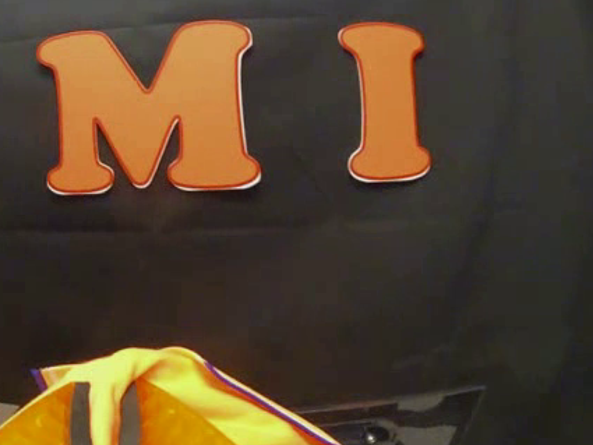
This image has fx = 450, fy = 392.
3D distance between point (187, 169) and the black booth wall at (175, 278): 8.6 inches
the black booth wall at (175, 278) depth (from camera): 30.2 inches
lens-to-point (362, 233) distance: 32.4 inches
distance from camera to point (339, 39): 30.0 inches
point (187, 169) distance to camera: 29.0 inches
